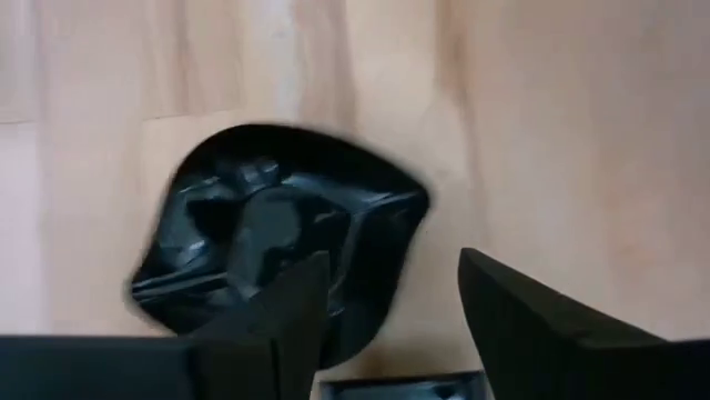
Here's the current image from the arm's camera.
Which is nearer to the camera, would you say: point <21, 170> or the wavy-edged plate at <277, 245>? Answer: wavy-edged plate at <277, 245>
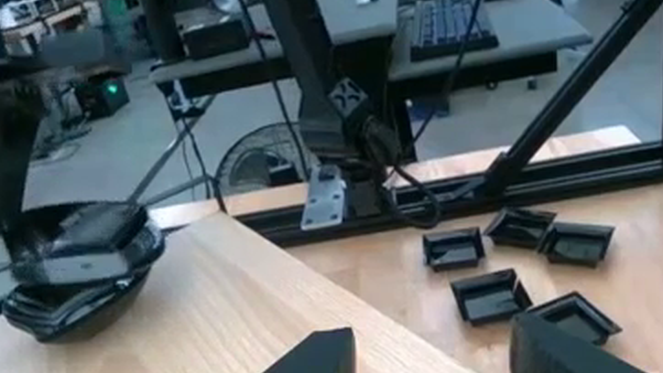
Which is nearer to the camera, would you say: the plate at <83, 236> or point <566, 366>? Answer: point <566, 366>
